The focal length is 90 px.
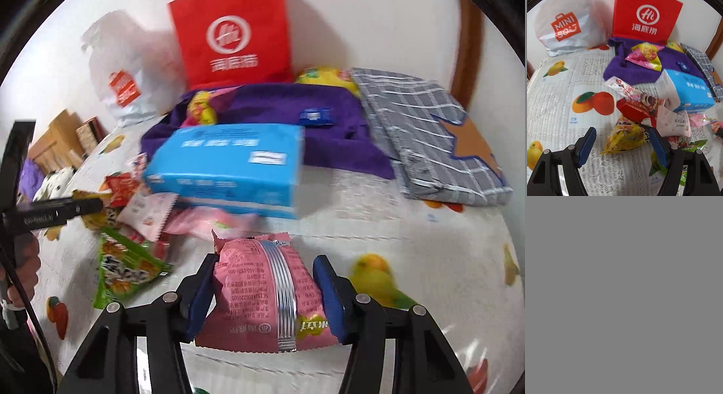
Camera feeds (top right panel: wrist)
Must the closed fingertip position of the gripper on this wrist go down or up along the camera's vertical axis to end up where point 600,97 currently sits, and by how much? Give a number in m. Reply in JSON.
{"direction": "up", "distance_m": 0.045}

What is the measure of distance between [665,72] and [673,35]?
40.4 cm

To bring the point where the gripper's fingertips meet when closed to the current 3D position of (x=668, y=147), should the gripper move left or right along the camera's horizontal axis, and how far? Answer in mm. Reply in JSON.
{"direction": "right", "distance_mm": 44}

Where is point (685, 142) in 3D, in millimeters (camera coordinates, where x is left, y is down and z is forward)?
(-114, 81, 132)

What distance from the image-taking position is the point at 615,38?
0.273 m

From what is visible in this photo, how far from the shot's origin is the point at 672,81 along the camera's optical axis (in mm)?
152

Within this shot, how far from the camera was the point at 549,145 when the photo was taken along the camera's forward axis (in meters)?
0.104

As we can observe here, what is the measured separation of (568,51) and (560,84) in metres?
0.163

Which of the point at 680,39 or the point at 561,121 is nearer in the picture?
the point at 561,121

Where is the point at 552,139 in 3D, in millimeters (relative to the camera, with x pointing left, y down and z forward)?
(126, 71, 112)

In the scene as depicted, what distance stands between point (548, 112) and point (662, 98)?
22.9 centimetres

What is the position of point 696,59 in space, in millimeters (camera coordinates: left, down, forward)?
(-315, -179, 296)

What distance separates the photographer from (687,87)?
15.0cm

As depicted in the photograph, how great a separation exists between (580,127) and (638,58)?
216 millimetres

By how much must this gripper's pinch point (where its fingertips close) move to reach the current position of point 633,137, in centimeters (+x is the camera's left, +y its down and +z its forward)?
(-1.3, 0.0, -3.0)

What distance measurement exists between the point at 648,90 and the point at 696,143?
152 millimetres

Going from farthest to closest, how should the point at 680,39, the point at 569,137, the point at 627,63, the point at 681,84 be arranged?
the point at 680,39
the point at 627,63
the point at 681,84
the point at 569,137

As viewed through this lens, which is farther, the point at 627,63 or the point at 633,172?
the point at 627,63

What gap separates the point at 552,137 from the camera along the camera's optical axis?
4.48 inches

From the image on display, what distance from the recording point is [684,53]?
1.204 feet

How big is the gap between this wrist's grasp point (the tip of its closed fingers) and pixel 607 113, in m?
0.045

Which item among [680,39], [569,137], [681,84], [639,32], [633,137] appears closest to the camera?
[633,137]

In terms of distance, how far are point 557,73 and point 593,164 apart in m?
0.234

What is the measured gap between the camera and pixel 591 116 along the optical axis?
151 mm

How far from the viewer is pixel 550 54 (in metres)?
0.239

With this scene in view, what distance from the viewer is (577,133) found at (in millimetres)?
130

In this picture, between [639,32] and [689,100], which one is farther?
[639,32]
